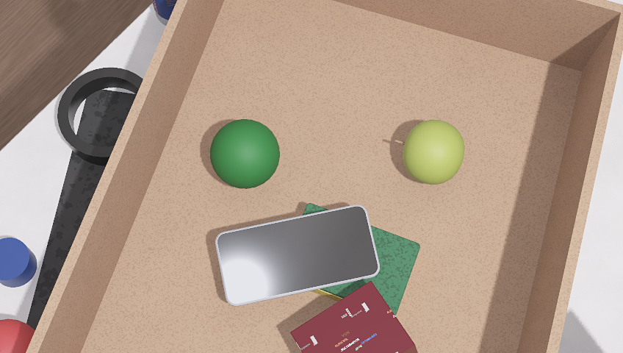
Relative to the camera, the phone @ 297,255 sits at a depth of 81.5 centimetres.
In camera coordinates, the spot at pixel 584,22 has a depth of 85.3 centimetres.
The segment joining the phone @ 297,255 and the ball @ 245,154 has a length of 10.5 centimetres.
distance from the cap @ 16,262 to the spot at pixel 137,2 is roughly 125.2 centimetres
